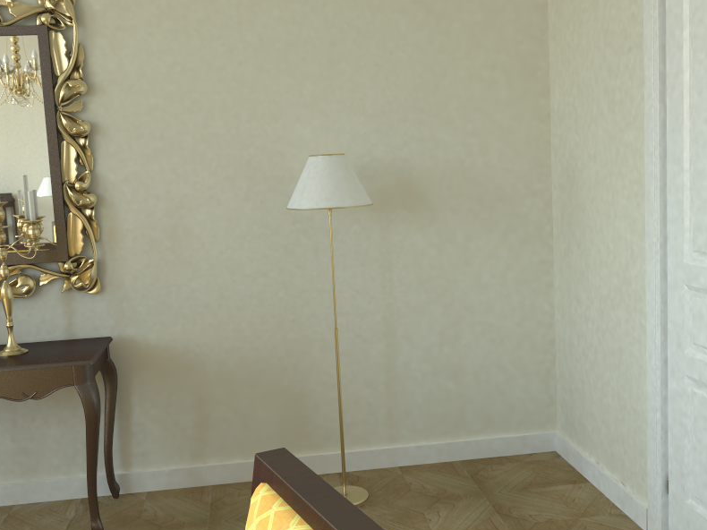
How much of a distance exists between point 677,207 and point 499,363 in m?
1.44

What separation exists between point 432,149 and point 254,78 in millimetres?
907

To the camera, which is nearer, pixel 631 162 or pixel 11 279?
pixel 631 162

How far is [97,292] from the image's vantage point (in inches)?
144

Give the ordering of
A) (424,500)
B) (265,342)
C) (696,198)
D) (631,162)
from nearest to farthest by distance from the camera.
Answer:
1. (696,198)
2. (631,162)
3. (424,500)
4. (265,342)

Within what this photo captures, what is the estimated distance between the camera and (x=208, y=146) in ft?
12.1

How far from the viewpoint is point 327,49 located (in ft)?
12.1

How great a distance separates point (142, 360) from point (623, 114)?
2394mm

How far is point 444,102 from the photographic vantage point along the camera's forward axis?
3802 millimetres

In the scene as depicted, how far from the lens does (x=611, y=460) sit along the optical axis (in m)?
3.46

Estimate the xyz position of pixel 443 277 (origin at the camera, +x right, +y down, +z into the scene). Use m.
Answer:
(0.44, 0.06, 3.90)

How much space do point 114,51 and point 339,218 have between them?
1.28m

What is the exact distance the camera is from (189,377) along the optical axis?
3789mm

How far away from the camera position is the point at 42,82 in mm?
3492

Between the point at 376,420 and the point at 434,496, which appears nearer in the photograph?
the point at 434,496

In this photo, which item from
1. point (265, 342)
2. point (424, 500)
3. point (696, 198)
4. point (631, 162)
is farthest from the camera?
point (265, 342)

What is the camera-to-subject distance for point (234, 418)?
12.6 ft

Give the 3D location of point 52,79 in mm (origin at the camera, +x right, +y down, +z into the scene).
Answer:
(-1333, -822, 3502)

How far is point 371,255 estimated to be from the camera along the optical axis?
12.6ft

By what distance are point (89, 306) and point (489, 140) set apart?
6.76 ft

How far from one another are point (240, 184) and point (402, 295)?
3.11ft

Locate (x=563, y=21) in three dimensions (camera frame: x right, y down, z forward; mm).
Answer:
(968, -1121, 3652)

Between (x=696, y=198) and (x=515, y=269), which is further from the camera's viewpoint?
(x=515, y=269)
